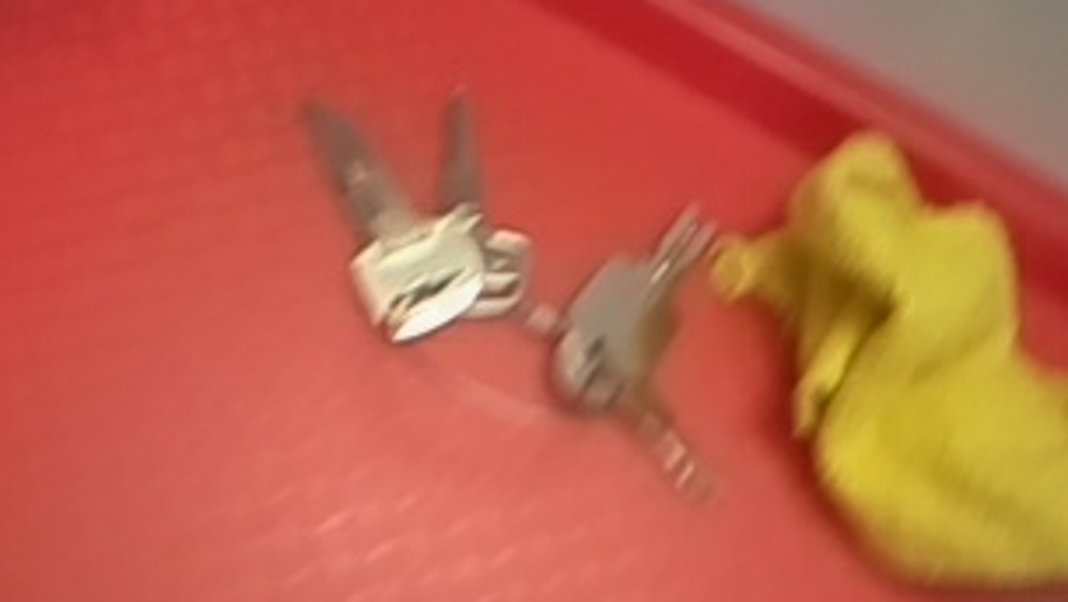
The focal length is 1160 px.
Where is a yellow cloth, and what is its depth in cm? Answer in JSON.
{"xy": [978, 393], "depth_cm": 23.8}
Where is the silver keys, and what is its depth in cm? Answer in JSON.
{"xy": [502, 271], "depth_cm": 25.9}
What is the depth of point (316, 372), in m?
0.25
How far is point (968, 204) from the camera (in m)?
0.28
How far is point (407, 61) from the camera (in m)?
0.27
